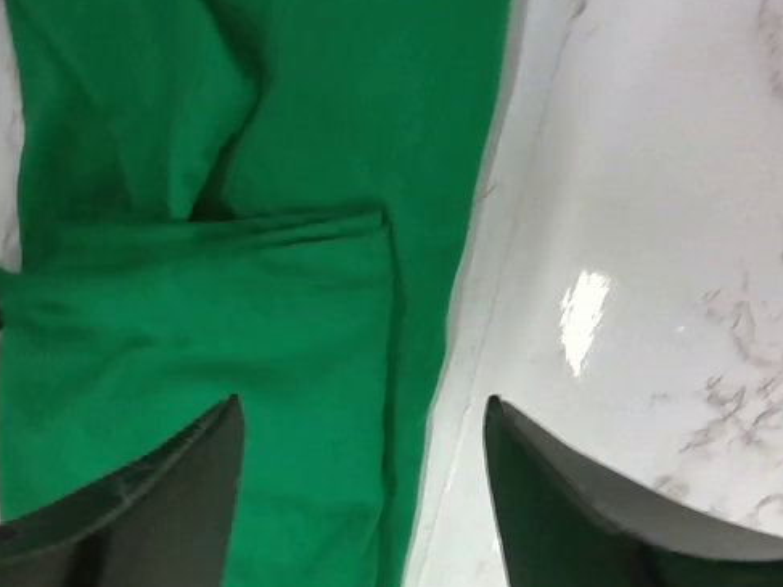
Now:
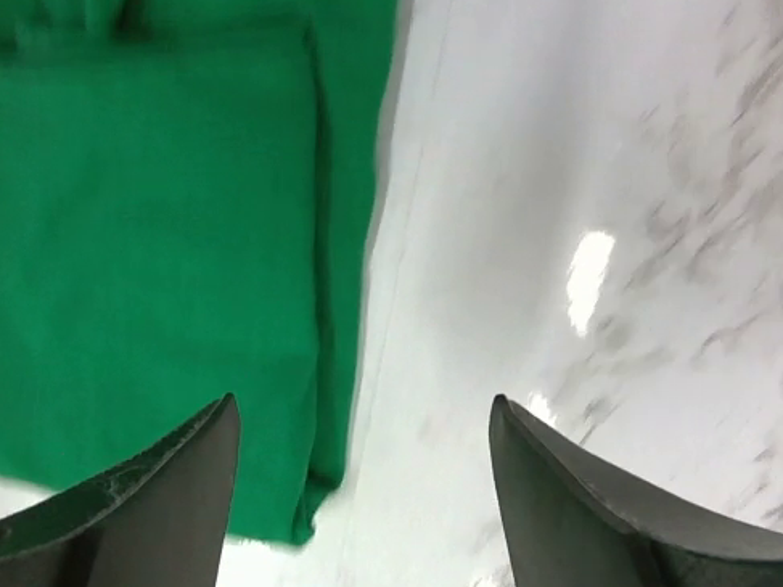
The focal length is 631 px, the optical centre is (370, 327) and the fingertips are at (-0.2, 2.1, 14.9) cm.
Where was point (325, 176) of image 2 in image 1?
[397, 341]
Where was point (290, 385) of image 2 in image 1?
[355, 531]
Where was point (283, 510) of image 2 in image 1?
out of view
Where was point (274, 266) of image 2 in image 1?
[343, 422]
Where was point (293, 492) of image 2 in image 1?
out of view
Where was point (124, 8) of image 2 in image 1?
[204, 188]
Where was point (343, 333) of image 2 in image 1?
[404, 481]
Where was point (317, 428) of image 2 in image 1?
[378, 571]
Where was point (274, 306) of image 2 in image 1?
[341, 458]
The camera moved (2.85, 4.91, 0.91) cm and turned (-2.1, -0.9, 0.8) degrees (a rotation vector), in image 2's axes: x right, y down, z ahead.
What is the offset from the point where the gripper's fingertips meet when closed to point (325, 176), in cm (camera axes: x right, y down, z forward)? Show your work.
Match in image 1: (397, 341)
Lens distortion: small
With the camera's turn undone = (397, 341) rotated by (2.1, 0.9, -0.8) degrees = (407, 317)
Shift in y = 317 - 176 = 141 px
Pixels from centre = 317 - 327 = -10 px
Depth = (focal length * move down - pixels from centre * move ahead) / shift = (631 * 4.91 - (-10) * 0.91) / 141 = (3098.21 - (-9.1)) / 141 = 3107.31 / 141 = 22.0 cm
Right of the camera = (x - centre x) * depth / focal length = (325 - 370) * 22.0 / 631 = -1.6 cm
Down from the camera = (y - centre y) * depth / focal length = (176 - 327) * 22.0 / 631 = -5.3 cm
Offset = (right, down, depth) - fingertips = (-1.6, -5.3, 22.0) - (-0.2, 2.1, 14.9) = (-1.4, -7.4, 7.1) cm
Would closing now pinch that exact spot? no
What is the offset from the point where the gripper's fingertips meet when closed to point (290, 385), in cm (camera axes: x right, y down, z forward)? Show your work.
Match in image 1: (355, 531)
Lens distortion: small
With the camera's turn undone = (355, 531) rotated by (2.1, 0.9, -0.8) degrees = (368, 506)
Shift in y = 506 - 385 = 121 px
Pixels from centre = 506 - 327 = 179 px
Depth = (focal length * move down - pixels from centre * move ahead) / shift = (631 * 4.91 - 179 * 0.91) / 121 = (3098.21 - 162.89) / 121 = 2935.32 / 121 = 24.3 cm
Right of the camera = (x - centre x) * depth / focal length = (290 - 370) * 24.3 / 631 = -3.1 cm
Down from the camera = (y - centre y) * depth / focal length = (385 - 327) * 24.3 / 631 = 2.2 cm
Offset = (right, down, depth) - fingertips = (-3.1, 2.2, 24.3) - (-0.2, 2.1, 14.9) = (-2.9, 0.1, 9.4) cm
Would closing now pinch that exact spot? no
